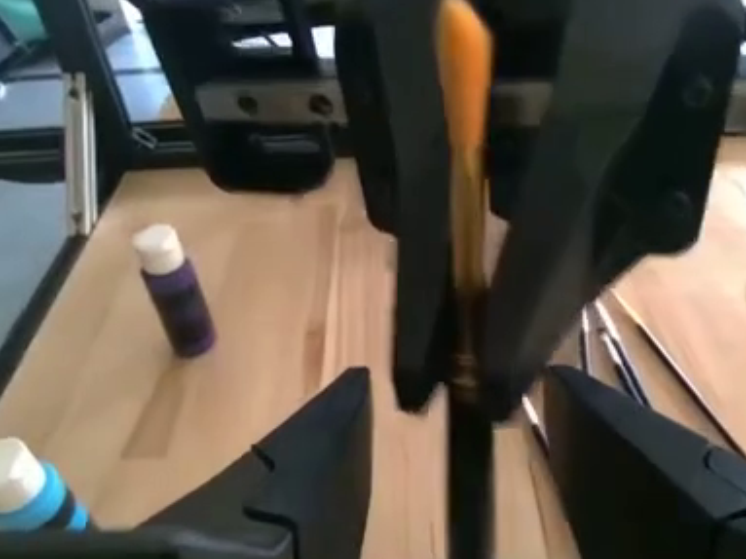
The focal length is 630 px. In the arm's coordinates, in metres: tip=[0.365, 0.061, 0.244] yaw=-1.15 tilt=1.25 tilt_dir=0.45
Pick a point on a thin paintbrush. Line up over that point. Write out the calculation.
Thin paintbrush: pixel (460, 263)
Spot straight below the gripper: (472, 387)
Gap right in the picture ≈ -0.001 m
Gap up in the picture ≈ 0.004 m
Picture right, in the arm's axes = (cos(yaw), sin(yaw)) = (cos(-1.15), sin(-1.15)) = (0.408, -0.913)
Picture up, in the arm's axes = (-sin(yaw), cos(yaw)) = (0.913, 0.408)
Move = gap right × picture right + gap up × picture up = -0.001 × (0.408, -0.913) + 0.004 × (0.913, 0.408) = (0.003, 0.003) m
Target = tip + move = (0.365, 0.061) + (0.003, 0.003) = (0.368, 0.064) m
Distance to move = √(0.003² + 0.003²) = 0.004 m
Lined up before moving (within 0.02 m)? 0.004 < 0.02, so yes
